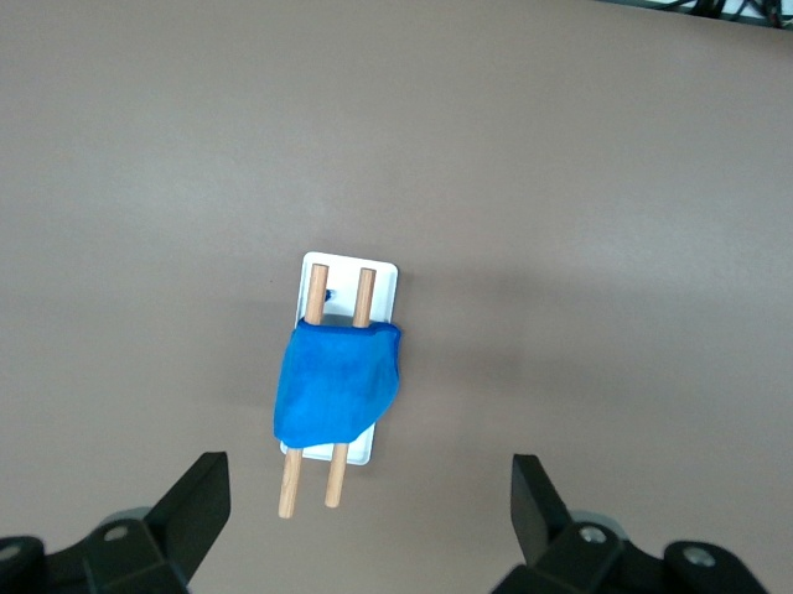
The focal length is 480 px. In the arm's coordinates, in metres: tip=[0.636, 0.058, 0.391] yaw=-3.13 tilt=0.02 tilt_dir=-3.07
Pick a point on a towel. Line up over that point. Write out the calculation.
Towel: at (337, 383)
Where the gripper would land: (384, 337)
Gap right in the image ≈ -0.042 m
Gap up in the image ≈ -0.034 m
Image right, in the arm's axes = (cos(yaw), sin(yaw)) = (cos(-3.13), sin(-3.13)) = (-1.000, -0.012)
Image up, in the arm's axes = (-sin(yaw), cos(yaw)) = (0.012, -1.000)
Move = gap right × image right + gap up × image up = -0.042 × (-1.000, -0.012) + (-0.034) × (0.012, -1.000) = (0.042, 0.035) m
New position = tip + move = (0.636, 0.058) + (0.042, 0.035) = (0.678, 0.093) m
Distance to move = √(0.042² + 0.035²) = 0.055 m
Lined up before the move (within 0.02 m)? 0.055 ≥ 0.02, so no
